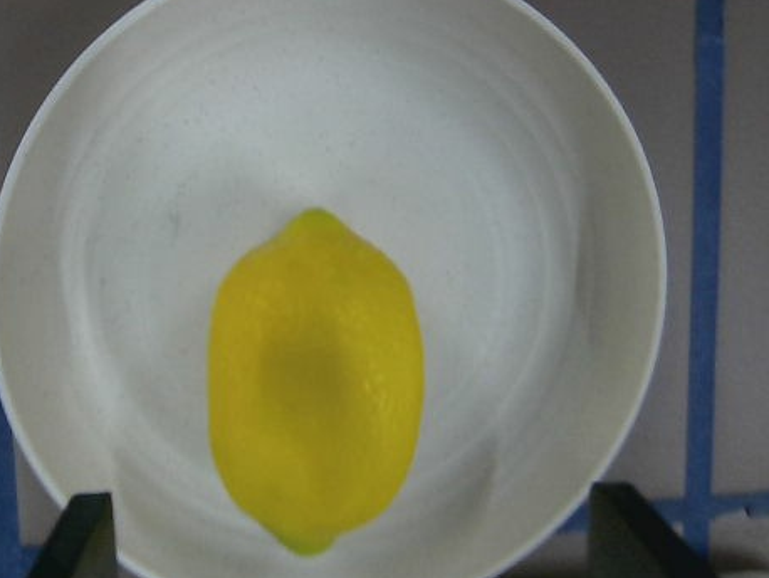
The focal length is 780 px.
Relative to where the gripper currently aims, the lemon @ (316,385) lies 0.2 in to the left and 0.6 in up.
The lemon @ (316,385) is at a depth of 7.4 in.
